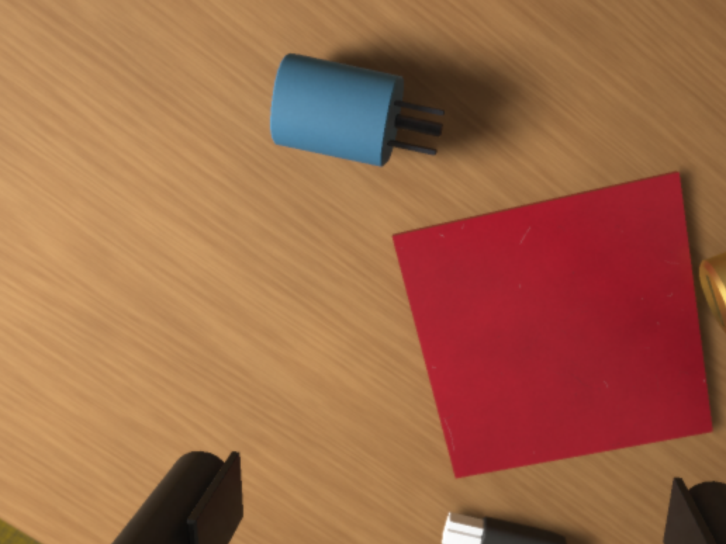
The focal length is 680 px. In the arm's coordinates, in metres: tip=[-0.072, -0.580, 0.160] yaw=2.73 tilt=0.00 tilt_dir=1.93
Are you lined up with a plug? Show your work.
Plug: pixel (344, 111)
Where the gripper would land: (461, 316)
Error right in the picture: about -0.039 m
Error up in the picture: about 0.076 m
Picture right, in the arm's axes = (cos(yaw), sin(yaw)) = (cos(2.73), sin(2.73)) = (-0.916, 0.400)
Picture up, in the arm's axes = (-sin(yaw), cos(yaw)) = (-0.400, -0.916)
Move = error right * picture right + error up * picture up = -0.039 * (-0.916, 0.400) + 0.076 * (-0.400, -0.916) = (0.005, -0.085) m
Target = tip + move = (-0.072, -0.580) + (0.005, -0.085) = (-0.067, -0.665) m
Length of the move = sqrt(0.005^2 + (-0.085)^2) = 0.085 m
Lined up (within 0.02 m)? 0.085 >= 0.02, so no
